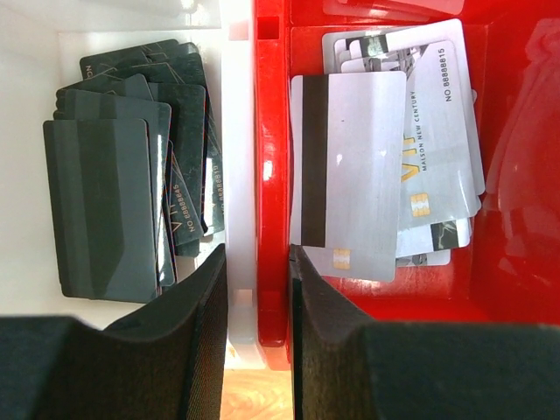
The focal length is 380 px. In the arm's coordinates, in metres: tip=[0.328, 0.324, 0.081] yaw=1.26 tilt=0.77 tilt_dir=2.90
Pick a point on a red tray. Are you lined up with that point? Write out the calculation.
Red tray: at (554, 50)
Where the gripper would land if it went straight down: (261, 257)
Gap right in the picture ≈ 0.113 m
Gap up in the picture ≈ 0.080 m
Picture right, in the arm's axes = (cos(yaw), sin(yaw)) = (cos(1.26), sin(1.26)) = (0.306, 0.952)
Picture up, in the arm's axes = (-sin(yaw), cos(yaw)) = (-0.952, 0.306)
Move = gap right * picture right + gap up * picture up = 0.113 * (0.306, 0.952) + 0.080 * (-0.952, 0.306) = (-0.042, 0.132) m
New position = tip + move = (0.328, 0.324) + (-0.042, 0.132) = (0.286, 0.456) m
Length of the move = sqrt((-0.042)^2 + 0.132^2) = 0.139 m
Lined up (within 0.02 m)? 0.139 >= 0.02, so no
